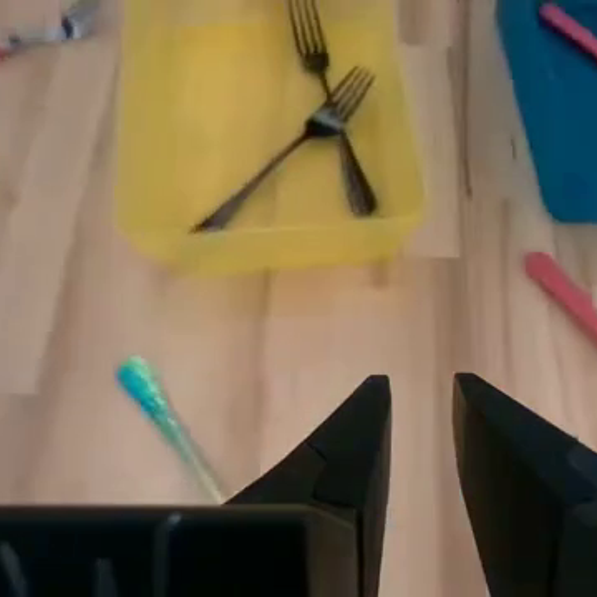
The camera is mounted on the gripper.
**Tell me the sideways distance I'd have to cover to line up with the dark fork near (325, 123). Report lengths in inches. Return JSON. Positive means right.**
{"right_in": -2.0}

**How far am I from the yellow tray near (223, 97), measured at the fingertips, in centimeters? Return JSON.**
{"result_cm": 38.4}

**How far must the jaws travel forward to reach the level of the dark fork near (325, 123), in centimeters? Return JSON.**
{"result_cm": 33.9}

